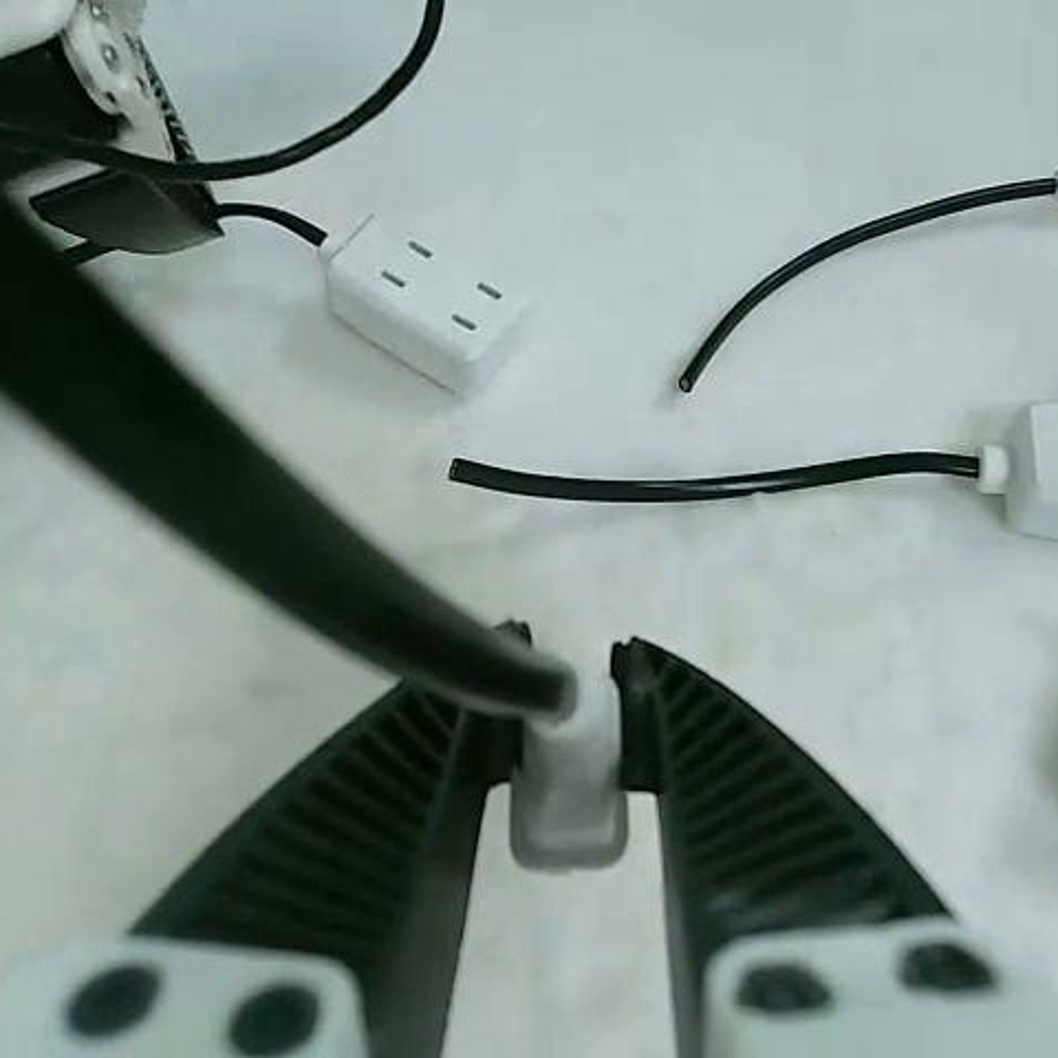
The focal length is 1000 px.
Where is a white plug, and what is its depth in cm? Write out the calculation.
Position in the image: (567, 801)
Edge pixels: (521, 769), (618, 769)
Span in pixels = 618 - 521 = 97 px
True span ≈ 1.2 cm
Distance from the camera = focal length * true span / span in pixels = 1000 * 1.2 / 97 = 12.4 cm
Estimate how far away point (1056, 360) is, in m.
0.257
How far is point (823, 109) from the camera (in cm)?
31.0
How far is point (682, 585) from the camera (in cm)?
24.1
